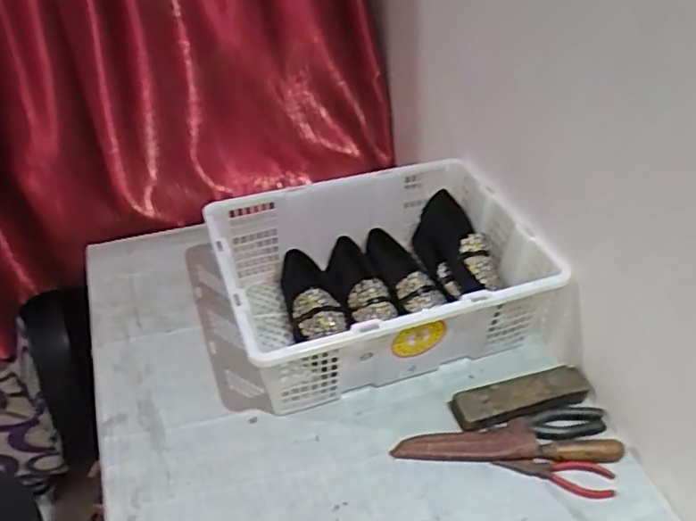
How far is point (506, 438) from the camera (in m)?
0.832
